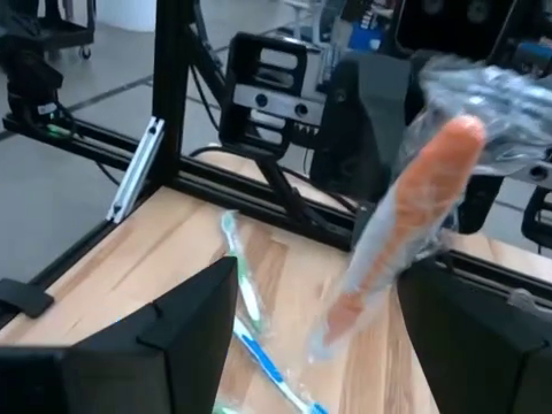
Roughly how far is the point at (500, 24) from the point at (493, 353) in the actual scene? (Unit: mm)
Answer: 147
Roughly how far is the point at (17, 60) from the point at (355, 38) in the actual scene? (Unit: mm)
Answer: 3513
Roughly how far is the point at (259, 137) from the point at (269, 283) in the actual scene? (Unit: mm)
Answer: 298
